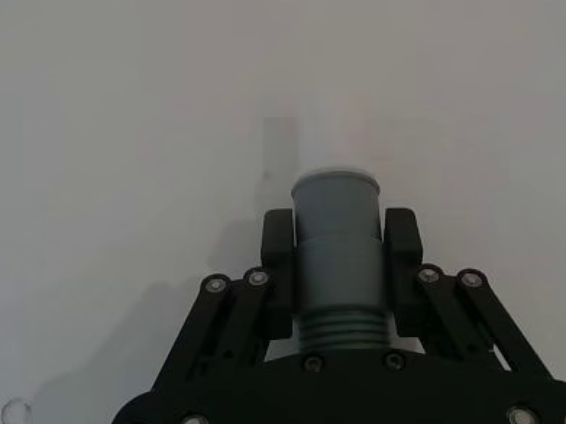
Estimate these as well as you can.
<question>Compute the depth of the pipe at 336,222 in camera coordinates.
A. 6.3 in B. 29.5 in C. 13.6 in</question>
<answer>A.</answer>
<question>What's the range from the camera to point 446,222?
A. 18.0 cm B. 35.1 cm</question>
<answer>A.</answer>
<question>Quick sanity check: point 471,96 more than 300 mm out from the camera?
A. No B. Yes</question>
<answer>A.</answer>
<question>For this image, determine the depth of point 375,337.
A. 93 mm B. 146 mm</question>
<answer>B.</answer>
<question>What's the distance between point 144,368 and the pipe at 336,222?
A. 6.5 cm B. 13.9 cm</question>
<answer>A.</answer>
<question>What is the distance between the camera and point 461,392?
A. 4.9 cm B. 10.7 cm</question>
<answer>B.</answer>
